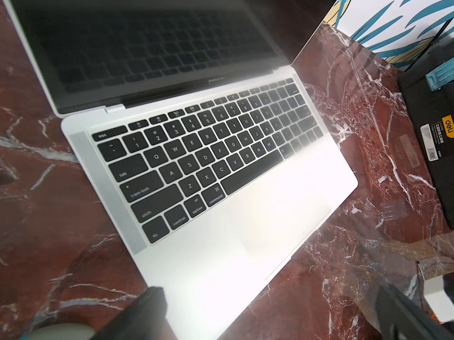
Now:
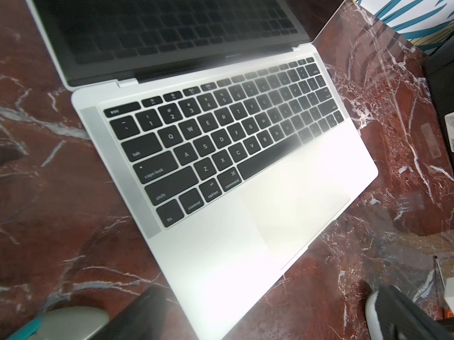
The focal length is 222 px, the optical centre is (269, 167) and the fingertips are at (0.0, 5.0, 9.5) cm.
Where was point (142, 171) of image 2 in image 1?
[128, 190]
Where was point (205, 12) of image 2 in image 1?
[190, 41]
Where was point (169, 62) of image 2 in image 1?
[155, 88]
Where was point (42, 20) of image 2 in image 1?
[34, 54]
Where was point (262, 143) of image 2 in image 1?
[245, 159]
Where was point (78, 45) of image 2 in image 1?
[68, 75]
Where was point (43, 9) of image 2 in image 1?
[35, 44]
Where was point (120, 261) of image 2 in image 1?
[106, 278]
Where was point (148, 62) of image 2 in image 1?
[135, 88]
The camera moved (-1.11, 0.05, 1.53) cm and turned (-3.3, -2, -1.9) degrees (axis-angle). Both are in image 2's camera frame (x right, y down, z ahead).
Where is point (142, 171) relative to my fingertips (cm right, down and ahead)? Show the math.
Match in image 1: (128, 190)
Lens distortion: small
Corrected for the turn = (128, 190) rotated by (3.3, 2, 1.9) degrees = (139, 172)
Shift in x = 139 - 142 = -3 px, too small to triangulate
Depth by eye ≈ 17.8 cm
Right of the camera = (x - centre x) · depth / focal length = (142 - 269) · 17.8 / 222 = -10.2 cm
Down from the camera = (y - centre y) · depth / focal length = (171 - 167) · 17.8 / 222 = 0.3 cm
From the fingertips = (right, down, depth) - fingertips = (-10.2, 0.3, 17.8) - (0.0, 5.0, 9.5) = (-10.2, -4.7, 8.3) cm
If I closed now, would that point be between the fingertips? no
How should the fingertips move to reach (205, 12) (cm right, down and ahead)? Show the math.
Match in image 1: (190, 41)
Lens distortion: small, but non-square pixels can throw off triangulation
Depth by eye ≈ 18.5 cm
Right of the camera ≈ -5.4 cm
Down from the camera ≈ -12.1 cm
From the fingertips = (right, down, depth) - fingertips = (-5.4, -12.1, 18.5) - (0.0, 5.0, 9.5) = (-5.4, -17.1, 9.0) cm
If I closed now, would that point be between the fingertips? no
